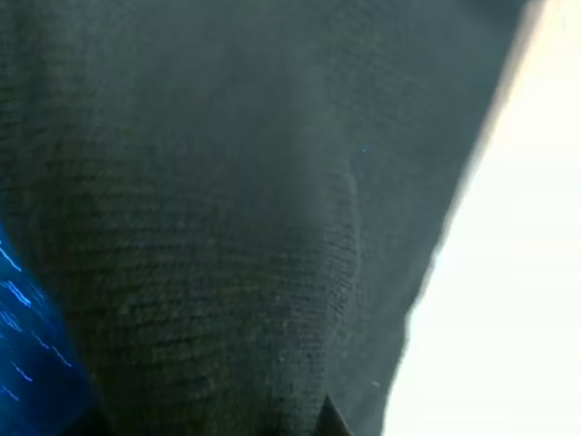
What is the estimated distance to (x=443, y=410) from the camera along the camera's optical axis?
0.836 feet

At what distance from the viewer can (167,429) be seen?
0.063 metres

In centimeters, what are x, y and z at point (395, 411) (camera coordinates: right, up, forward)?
(5.0, -9.4, 24.2)

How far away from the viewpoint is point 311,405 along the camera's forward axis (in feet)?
0.235

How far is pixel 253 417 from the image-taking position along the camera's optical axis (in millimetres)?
71

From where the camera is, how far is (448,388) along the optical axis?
0.253 m

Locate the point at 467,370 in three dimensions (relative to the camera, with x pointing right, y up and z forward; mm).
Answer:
(88, -77, 256)

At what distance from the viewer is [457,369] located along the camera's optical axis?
253 millimetres

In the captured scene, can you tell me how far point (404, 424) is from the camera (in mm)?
245

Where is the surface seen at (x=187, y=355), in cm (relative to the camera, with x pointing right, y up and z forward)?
(-1.5, -2.0, 6.9)

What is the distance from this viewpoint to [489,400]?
0.873ft

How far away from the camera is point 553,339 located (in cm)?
28.1
